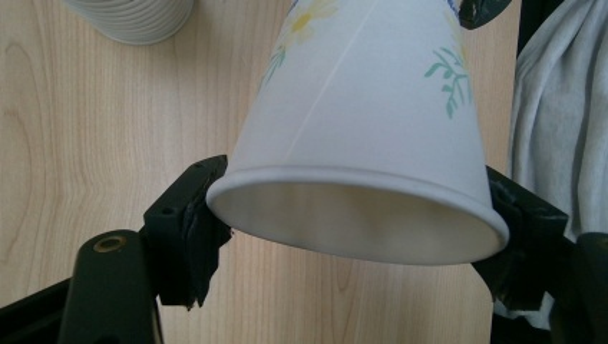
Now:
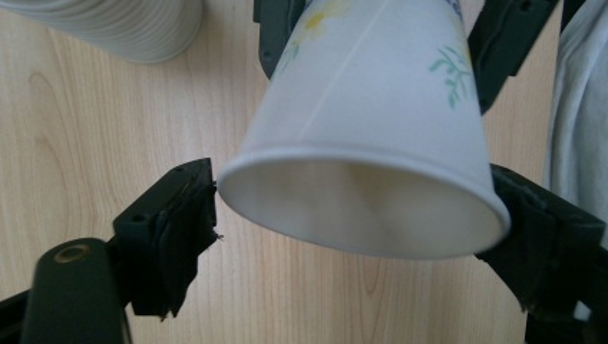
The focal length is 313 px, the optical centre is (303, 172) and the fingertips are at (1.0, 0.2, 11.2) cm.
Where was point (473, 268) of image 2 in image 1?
[442, 269]
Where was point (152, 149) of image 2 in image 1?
[130, 130]
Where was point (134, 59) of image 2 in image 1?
[120, 39]
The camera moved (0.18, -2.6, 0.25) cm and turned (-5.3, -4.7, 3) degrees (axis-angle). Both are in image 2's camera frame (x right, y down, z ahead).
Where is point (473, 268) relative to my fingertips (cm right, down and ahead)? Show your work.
Same point in image 1: (442, 269)
Lens distortion: small
With the camera's turn undone = (442, 269) rotated by (5.3, 4.7, -3) degrees = (475, 233)
Parallax in y = 233 - 268 = -35 px
Pixels from centre = 233 - 172 = 61 px
Depth = (focal length * move down - pixels from centre * move ahead) / parallax = (313 * (-2.6) - 61 * 0.25) / (-35) = (-813.8 - 15.25) / (-35) = -829.05 / (-35) = 23.7 cm
Right of the camera: about 13.0 cm
Down from the camera: about 7.4 cm
Offset = (right, down, depth) - fingertips = (13.0, 7.4, 23.7) - (1.0, 0.2, 11.2) = (12.0, 7.2, 12.5) cm
Would closing now pinch that exact spot? no
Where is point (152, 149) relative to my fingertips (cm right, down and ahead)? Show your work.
Same point in image 1: (130, 130)
Lens distortion: small
With the camera's turn undone = (130, 130) rotated by (5.3, 4.7, -3) degrees = (157, 111)
Parallax in y = 111 - 149 = -38 px
Pixels from centre = 111 - 172 = -61 px
Depth = (focal length * move down - pixels from centre * move ahead) / parallax = (313 * (-2.6) - (-61) * 0.25) / (-38) = (-813.8 - (-15.25)) / (-38) = -798.55 / (-38) = 21.0 cm
Right of the camera = (x - centre x) * depth / focal length = (152 - 303) * 21.0 / 313 = -10.1 cm
Down from the camera = (y - centre y) * depth / focal length = (149 - 172) * 21.0 / 313 = -1.5 cm
Offset = (right, down, depth) - fingertips = (-10.1, -1.5, 21.0) - (1.0, 0.2, 11.2) = (-11.1, -1.7, 9.8) cm
Would closing now pinch that exact spot? no
